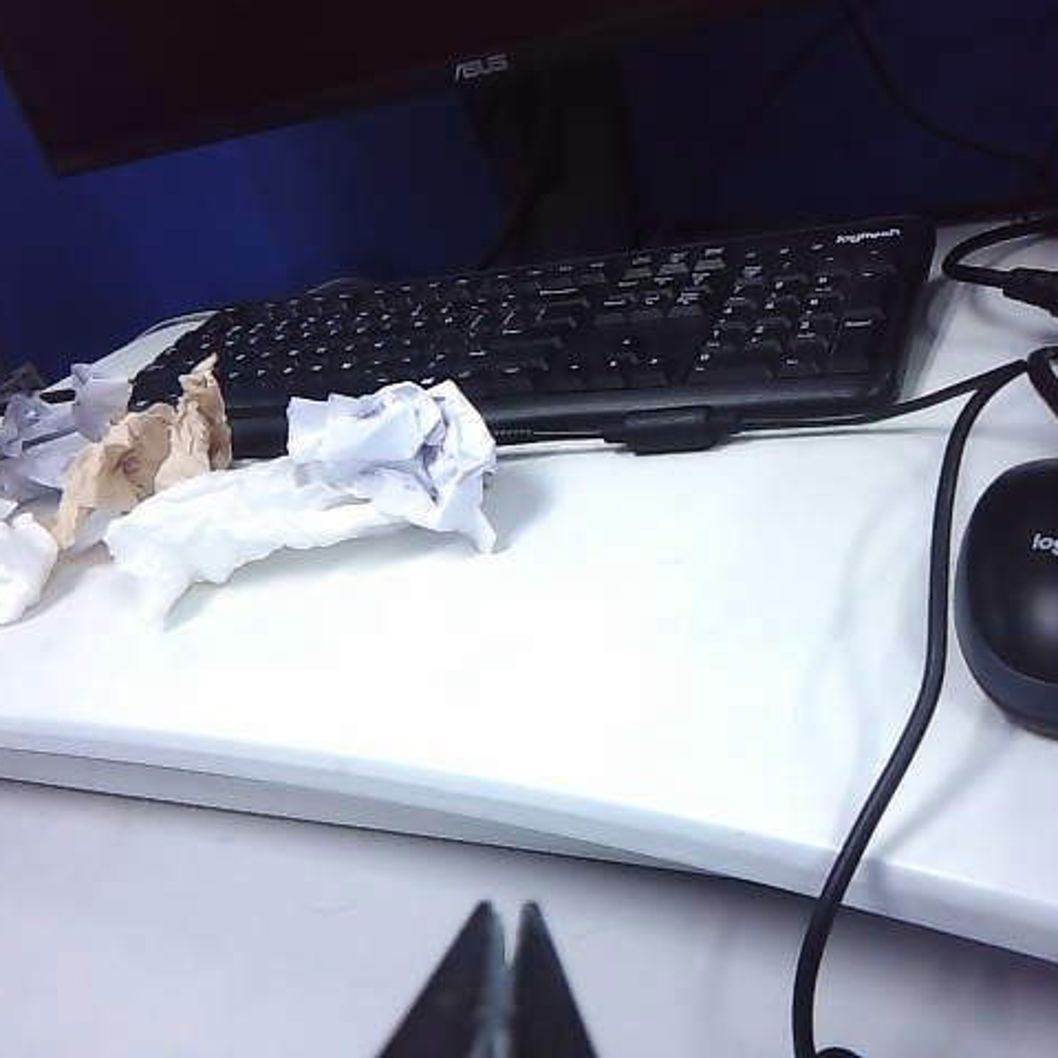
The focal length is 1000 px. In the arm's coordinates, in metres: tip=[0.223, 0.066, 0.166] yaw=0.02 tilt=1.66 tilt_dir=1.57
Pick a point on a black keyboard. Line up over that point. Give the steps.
Black keyboard: at (563, 333)
Going straight down, the gripper lands: below the image
Error right in the image: about -0.025 m
Error up in the image: about 0.387 m
Image right, in the arm's axes = (cos(yaw), sin(yaw)) = (cos(0.02), sin(0.02)) = (1.000, 0.020)
Image up, in the arm's axes = (-sin(yaw), cos(yaw)) = (-0.020, 1.000)
Move = error right * image right + error up * image up = -0.025 * (1.000, 0.020) + 0.387 * (-0.020, 1.000) = (-0.033, 0.387) m
Target = tip + move = (0.223, 0.066) + (-0.033, 0.387) = (0.190, 0.453) m
Distance to move = sqrt((-0.033)^2 + 0.387^2) = 0.388 m
Lined up before moving (within 0.02 m)? 0.388 >= 0.02, so no
